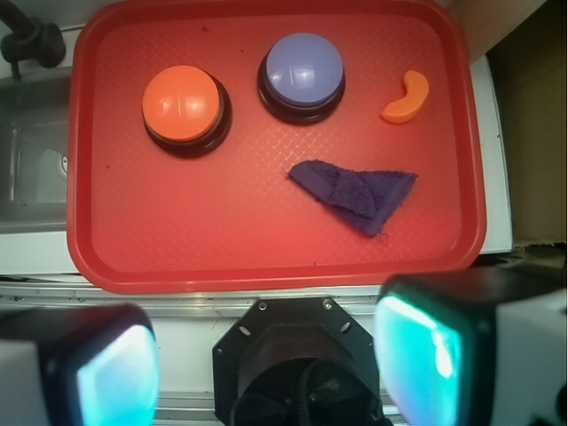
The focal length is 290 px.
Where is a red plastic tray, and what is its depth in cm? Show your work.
Location: (222, 248)
Endpoints: (68, 146), (478, 146)
Size in the image = 478 − 68 = 410 px
Physical size ≈ 39.7 cm
Distance = focal length × physical size ÷ size in the image = 290 × 39.7 ÷ 410 = 28.1 cm
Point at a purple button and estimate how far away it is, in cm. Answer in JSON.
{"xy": [302, 71], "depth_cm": 25.0}
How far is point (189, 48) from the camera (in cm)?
28.7
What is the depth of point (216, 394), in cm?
26.1
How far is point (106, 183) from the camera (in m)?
0.282
